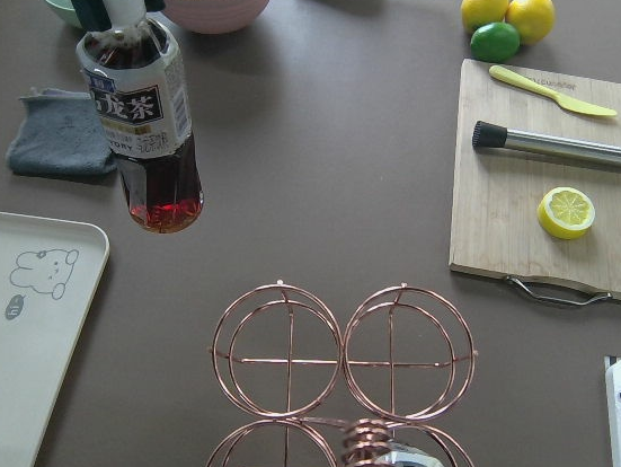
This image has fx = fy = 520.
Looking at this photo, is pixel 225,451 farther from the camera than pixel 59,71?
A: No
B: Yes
A

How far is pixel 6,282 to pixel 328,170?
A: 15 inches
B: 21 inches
A

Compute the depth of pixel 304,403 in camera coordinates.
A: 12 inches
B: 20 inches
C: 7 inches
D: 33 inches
B

